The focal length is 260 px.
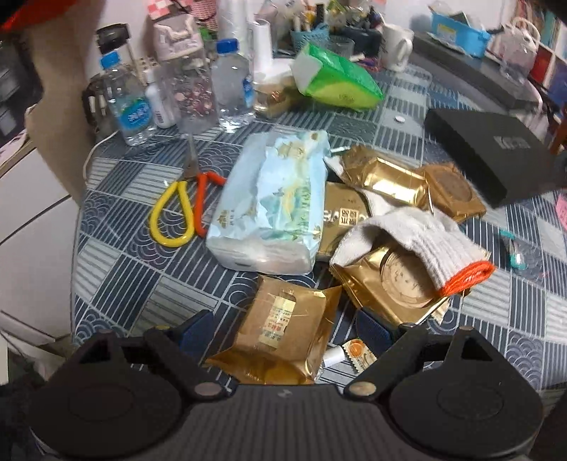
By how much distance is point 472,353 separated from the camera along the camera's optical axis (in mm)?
67

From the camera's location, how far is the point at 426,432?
0.126 feet

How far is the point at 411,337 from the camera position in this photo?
79 mm

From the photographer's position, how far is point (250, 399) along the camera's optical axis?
0.051 m

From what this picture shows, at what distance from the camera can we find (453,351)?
64mm

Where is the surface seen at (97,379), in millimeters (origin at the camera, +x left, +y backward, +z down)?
(50, -47, 37)

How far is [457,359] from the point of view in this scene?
0.193 feet

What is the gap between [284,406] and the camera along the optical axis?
49 millimetres

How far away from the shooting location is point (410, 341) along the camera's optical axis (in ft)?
0.253

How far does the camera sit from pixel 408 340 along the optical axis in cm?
7.8
